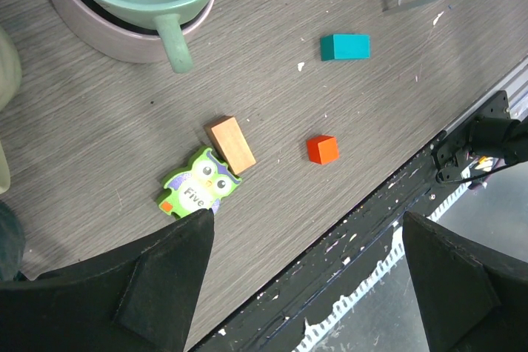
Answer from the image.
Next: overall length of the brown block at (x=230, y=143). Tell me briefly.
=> Probably 5.2 cm.
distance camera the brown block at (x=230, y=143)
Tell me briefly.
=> 29.5 cm from the camera.
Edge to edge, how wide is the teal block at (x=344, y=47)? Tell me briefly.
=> About 2.7 cm, judging by the image.
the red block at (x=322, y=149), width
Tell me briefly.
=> Close to 3.5 cm.
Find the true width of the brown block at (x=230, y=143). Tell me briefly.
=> 2.7 cm or so.
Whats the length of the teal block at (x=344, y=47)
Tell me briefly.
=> 5.7 cm, roughly.
